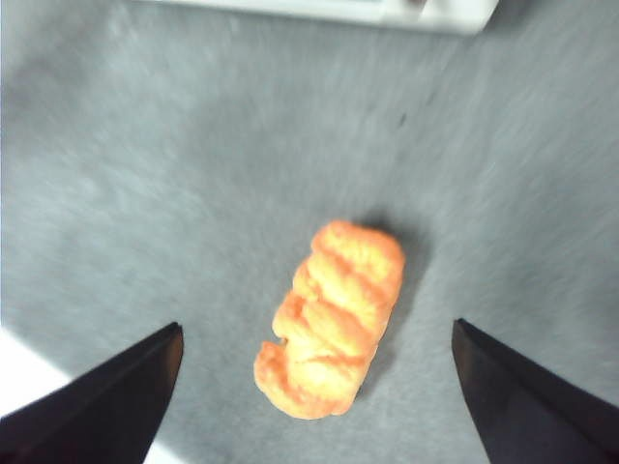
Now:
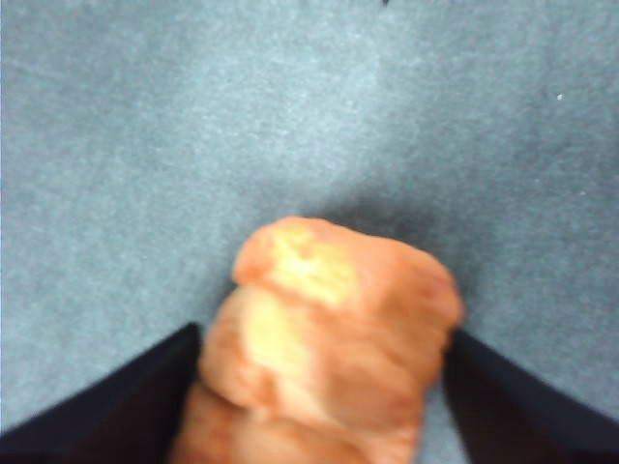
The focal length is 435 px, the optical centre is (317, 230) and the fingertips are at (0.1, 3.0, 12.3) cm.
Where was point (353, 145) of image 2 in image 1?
[379, 190]
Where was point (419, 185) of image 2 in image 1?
[410, 212]
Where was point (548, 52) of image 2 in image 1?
[485, 147]
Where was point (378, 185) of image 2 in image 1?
[390, 211]
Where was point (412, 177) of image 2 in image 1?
[407, 208]
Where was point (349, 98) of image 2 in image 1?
[380, 168]
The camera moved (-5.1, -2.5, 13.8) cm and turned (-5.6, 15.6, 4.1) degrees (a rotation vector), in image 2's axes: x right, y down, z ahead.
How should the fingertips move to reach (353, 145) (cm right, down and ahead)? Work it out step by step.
Match in image 1: (379, 190)
Lens distortion: small
Without the rotation = (379, 190) rotated by (5.6, -15.6, -4.1) degrees = (255, 146)
Shift in x = 255 − 353 = -98 px
Pixels from centre = 255 − 317 = -62 px
Depth = (focal length × move right − pixels from centre × move ahead) ÷ shift = (435 × (-5.1) − (-62) × 13.8) ÷ (-98) = (-2218.5 − (-855.6)) ÷ (-98) = -1362.9 ÷ (-98) = 13.9 cm
Right of the camera = (x − centre x) × depth ÷ focal length = (353 − 317) × 13.9 ÷ 435 = 1.2 cm
Down from the camera = (y − centre y) × depth ÷ focal length = (145 − 230) × 13.9 ÷ 435 = -2.7 cm
Offset = (right, down, depth) − fingertips = (1.2, -2.7, 13.9) − (0.1, 3.0, 12.3) = (1.1, -5.7, 1.6) cm
Between the fingers? no
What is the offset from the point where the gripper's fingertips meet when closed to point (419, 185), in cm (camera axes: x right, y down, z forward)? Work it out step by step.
Match in image 1: (410, 212)
Lens distortion: small
Without the rotation = (410, 212) rotated by (5.6, -15.6, -4.1) degrees = (287, 167)
Shift in x = 287 − 419 = -132 px
Pixels from centre = 287 − 317 = -30 px
Depth = (focal length × move right − pixels from centre × move ahead) ÷ shift = (435 × (-5.1) − (-30) × 13.8) ÷ (-132) = (-2218.5 − (-414)) ÷ (-132) = -1804.5 ÷ (-132) = 13.7 cm
Right of the camera = (x − centre x) × depth ÷ focal length = (419 − 317) × 13.7 ÷ 435 = 3.2 cm
Down from the camera = (y − centre y) × depth ÷ focal length = (185 − 230) × 13.7 ÷ 435 = -1.4 cm
Offset = (right, down, depth) − fingertips = (3.2, -1.4, 13.7) − (0.1, 3.0, 12.3) = (3.1, -4.4, 1.4) cm
Between the fingers? no
